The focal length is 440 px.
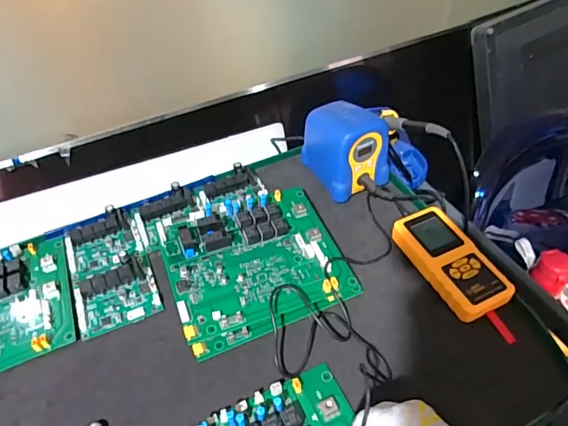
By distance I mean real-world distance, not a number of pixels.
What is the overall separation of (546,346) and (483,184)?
356 millimetres

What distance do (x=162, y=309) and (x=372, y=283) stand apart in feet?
0.827

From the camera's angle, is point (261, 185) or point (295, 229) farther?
point (261, 185)

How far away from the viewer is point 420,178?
692 mm

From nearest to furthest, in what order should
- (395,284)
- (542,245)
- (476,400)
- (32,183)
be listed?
(476,400) → (395,284) → (32,183) → (542,245)

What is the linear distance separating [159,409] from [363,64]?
1.165 meters

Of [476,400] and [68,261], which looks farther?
[68,261]

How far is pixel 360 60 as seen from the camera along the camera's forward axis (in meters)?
1.324

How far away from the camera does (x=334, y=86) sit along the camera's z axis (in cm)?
138.5

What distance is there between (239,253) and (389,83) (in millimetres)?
956

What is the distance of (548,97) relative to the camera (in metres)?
1.010

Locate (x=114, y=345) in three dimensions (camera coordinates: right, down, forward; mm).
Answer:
(-191, 149, 498)

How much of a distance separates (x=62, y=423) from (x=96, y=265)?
192mm

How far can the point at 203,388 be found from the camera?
0.464 m

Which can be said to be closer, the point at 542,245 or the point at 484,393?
the point at 484,393

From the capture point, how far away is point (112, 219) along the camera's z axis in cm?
59.8

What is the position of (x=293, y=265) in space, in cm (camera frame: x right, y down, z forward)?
(1.1, 6.2, 52.9)

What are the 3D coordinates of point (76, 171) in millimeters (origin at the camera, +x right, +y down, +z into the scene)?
(-412, -83, 875)

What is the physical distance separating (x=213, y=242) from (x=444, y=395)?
11.66 inches

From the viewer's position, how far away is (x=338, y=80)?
1410 millimetres

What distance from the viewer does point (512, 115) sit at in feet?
3.167

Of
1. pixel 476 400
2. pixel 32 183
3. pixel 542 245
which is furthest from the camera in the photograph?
pixel 542 245

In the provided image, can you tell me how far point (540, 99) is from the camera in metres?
0.998
